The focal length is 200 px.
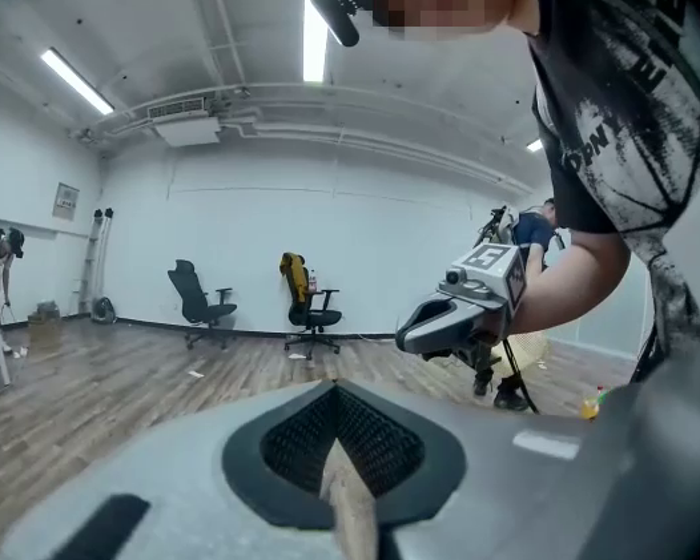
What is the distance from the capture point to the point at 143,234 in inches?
85.18

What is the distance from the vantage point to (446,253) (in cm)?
333.1

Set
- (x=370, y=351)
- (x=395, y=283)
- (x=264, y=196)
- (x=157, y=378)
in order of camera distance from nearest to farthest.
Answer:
(x=157, y=378)
(x=370, y=351)
(x=264, y=196)
(x=395, y=283)

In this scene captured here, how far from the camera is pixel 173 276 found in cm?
205.9

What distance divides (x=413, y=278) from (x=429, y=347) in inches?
123.31

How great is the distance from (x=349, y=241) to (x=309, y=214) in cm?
69.7

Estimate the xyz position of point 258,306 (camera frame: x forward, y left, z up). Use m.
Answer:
(2.678, 1.297, -0.381)

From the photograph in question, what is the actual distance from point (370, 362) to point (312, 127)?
312.2 centimetres

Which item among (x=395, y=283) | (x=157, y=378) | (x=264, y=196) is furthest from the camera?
(x=395, y=283)

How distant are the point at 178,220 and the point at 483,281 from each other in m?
3.512

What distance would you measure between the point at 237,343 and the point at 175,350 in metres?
0.742

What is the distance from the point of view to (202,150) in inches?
91.11

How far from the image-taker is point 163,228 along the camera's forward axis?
2.254 meters

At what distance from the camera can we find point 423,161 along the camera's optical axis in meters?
3.113

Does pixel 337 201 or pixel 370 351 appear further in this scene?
pixel 337 201

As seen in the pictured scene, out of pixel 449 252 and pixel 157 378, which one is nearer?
pixel 157 378

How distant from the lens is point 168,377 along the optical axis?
1.210 m

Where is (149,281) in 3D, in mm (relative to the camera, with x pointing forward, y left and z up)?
(2240, 3054, -5)

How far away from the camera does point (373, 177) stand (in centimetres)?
296.9

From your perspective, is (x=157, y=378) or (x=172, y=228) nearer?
(x=157, y=378)

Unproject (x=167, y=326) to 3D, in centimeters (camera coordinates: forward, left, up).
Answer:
(236.3, 282.9, -72.6)

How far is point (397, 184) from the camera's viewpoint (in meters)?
3.065

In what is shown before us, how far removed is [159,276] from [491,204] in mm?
6062
